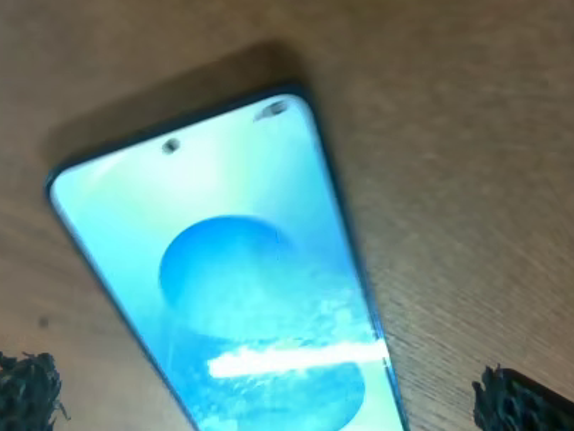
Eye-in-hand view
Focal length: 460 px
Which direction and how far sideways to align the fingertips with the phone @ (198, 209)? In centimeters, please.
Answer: Left: 2 cm.
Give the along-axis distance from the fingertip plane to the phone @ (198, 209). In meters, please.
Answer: 0.05 m.
